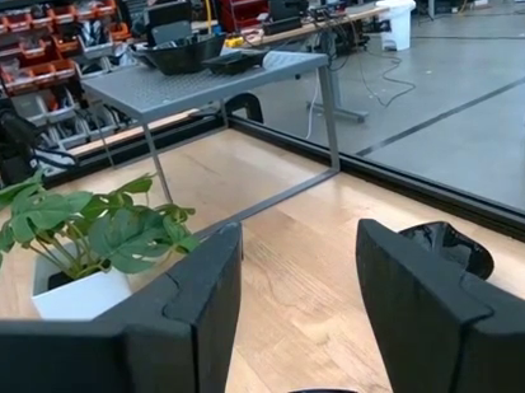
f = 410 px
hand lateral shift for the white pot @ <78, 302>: left by 15.2 centimetres
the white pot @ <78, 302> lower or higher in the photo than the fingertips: lower
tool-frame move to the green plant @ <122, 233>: left by 10.8 centimetres, down by 9.6 centimetres, forward by 16.9 centimetres
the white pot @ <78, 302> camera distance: 32.6 centimetres
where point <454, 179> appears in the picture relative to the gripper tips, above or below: above
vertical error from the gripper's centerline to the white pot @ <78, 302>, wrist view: down by 16.0 centimetres
